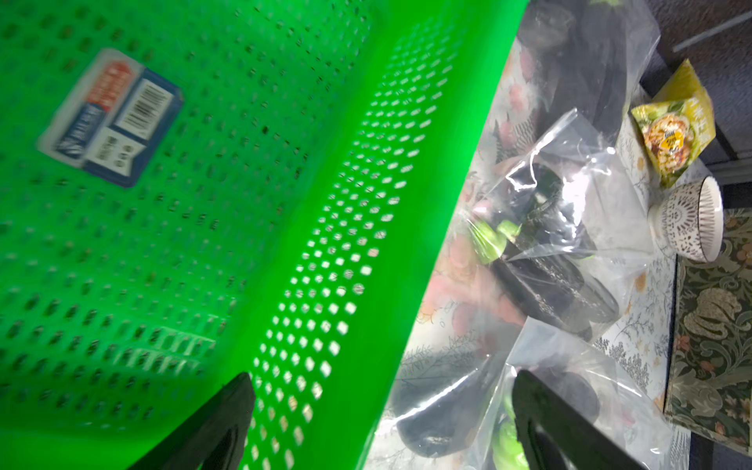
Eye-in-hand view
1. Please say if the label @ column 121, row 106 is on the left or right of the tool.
left
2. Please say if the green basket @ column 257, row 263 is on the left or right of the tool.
left
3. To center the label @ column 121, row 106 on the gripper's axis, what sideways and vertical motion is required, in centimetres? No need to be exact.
12 centimetres left, 8 centimetres up
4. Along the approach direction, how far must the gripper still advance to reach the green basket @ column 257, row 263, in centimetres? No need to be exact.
7 centimetres
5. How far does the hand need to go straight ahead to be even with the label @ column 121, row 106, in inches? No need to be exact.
3 inches
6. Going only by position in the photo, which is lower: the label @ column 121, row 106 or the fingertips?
the fingertips
